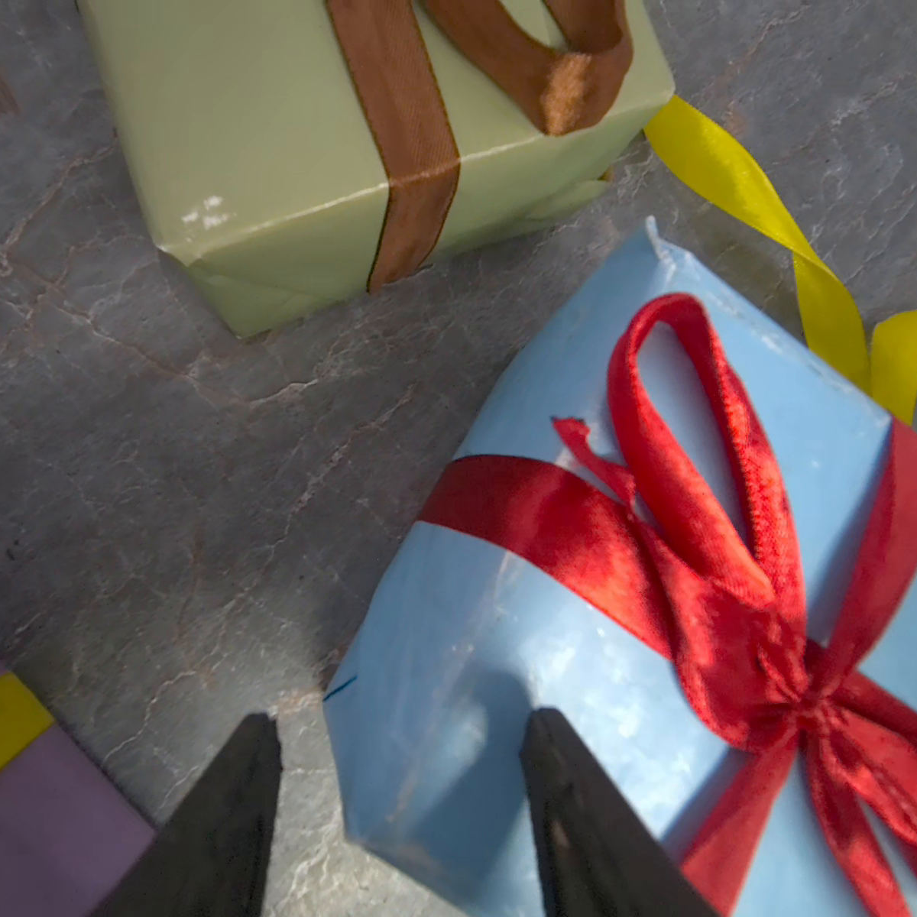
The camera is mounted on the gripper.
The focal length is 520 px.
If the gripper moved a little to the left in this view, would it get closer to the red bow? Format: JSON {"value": "no"}
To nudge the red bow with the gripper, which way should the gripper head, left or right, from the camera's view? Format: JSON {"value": "right"}
